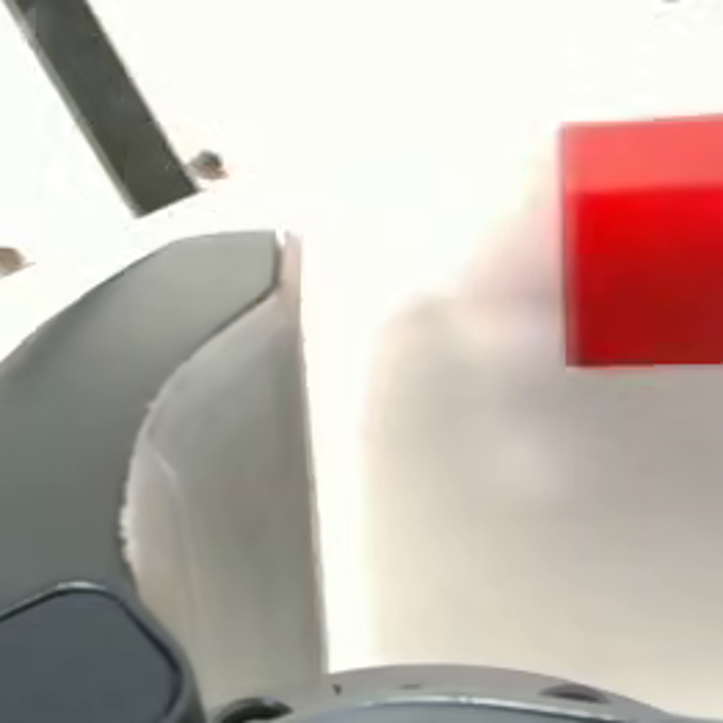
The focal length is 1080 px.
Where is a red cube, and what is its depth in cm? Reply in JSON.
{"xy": [671, 202], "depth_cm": 20.1}
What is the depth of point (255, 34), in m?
0.243
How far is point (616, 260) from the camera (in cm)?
20.9
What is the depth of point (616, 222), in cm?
20.5
